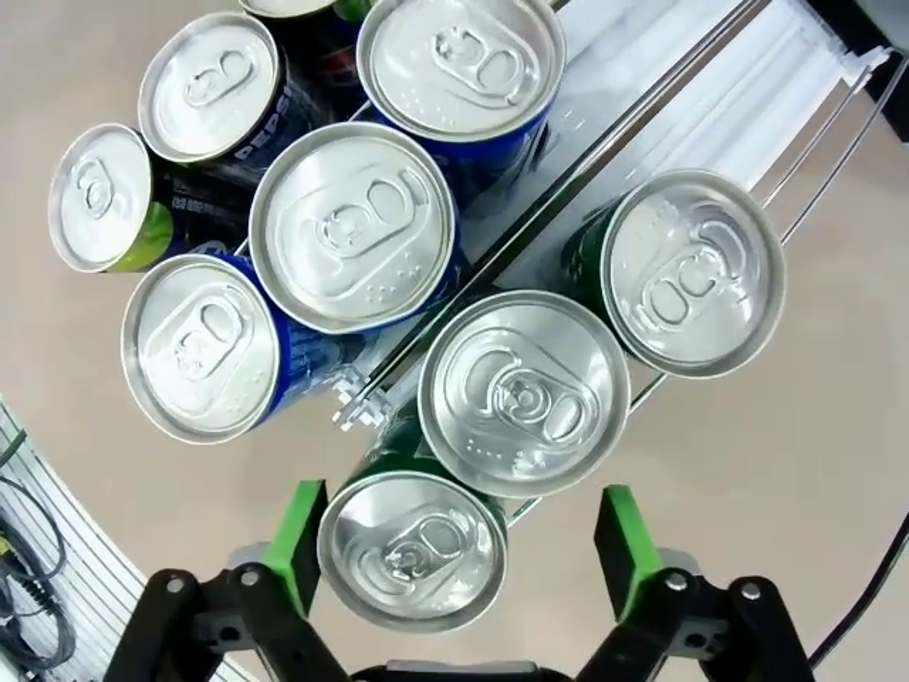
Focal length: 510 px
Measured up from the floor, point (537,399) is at 140 millimetres.
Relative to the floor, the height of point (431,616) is 139 millimetres.
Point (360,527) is 140 millimetres above the floor.
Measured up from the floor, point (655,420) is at 0 millimetres.
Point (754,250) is 138 millimetres above the floor.
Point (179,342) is 140 millimetres above the floor.
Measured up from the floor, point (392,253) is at 139 millimetres.
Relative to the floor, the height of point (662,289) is 138 millimetres.
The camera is 260 millimetres above the floor.
